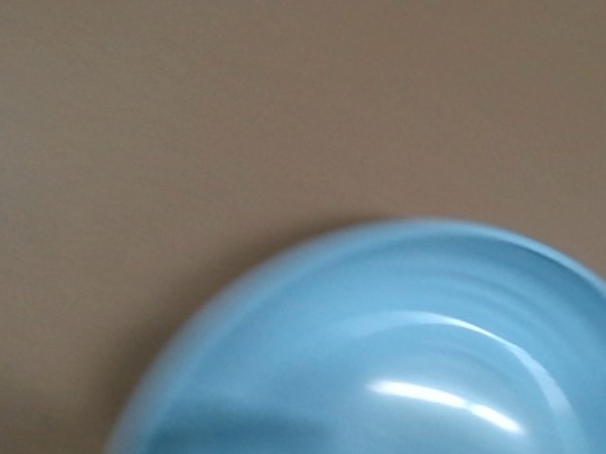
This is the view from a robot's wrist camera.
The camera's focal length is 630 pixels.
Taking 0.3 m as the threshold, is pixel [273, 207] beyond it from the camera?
No.

